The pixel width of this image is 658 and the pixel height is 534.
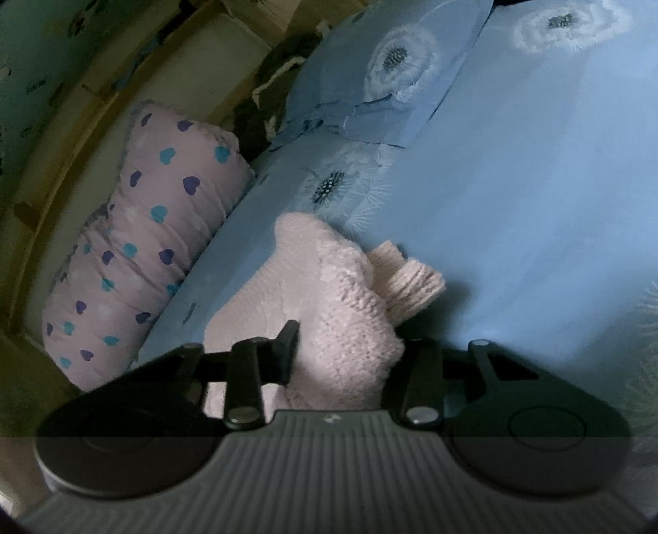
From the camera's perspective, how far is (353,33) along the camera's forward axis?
0.467 meters

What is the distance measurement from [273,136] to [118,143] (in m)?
0.672

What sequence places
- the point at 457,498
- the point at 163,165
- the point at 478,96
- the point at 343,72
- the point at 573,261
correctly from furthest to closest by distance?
the point at 163,165
the point at 343,72
the point at 478,96
the point at 573,261
the point at 457,498

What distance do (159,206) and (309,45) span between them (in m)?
0.712

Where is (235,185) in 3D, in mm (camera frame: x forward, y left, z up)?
(692, 237, 169)

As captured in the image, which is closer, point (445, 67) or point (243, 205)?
point (445, 67)

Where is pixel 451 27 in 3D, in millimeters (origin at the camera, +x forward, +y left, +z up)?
(247, -128, 251)

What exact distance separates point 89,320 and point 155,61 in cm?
94.3

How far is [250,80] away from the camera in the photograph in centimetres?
104.2

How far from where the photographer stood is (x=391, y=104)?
27.5 centimetres

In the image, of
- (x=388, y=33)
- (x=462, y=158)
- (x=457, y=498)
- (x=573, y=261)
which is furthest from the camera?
(x=388, y=33)

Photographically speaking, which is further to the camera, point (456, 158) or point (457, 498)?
point (456, 158)

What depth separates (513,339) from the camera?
0.090 m

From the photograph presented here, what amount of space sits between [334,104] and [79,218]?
1167mm

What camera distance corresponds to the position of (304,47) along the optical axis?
0.855 meters

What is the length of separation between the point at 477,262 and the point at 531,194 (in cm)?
4.2

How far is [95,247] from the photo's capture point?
24.51 inches

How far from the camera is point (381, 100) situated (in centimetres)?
29.3

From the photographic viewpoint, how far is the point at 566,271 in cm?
8.7

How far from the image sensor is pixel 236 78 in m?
1.063

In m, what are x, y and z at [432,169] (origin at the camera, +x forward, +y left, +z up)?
(0.189, -0.064, 0.057)

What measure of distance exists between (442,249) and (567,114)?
0.108 meters

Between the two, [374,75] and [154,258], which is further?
[154,258]
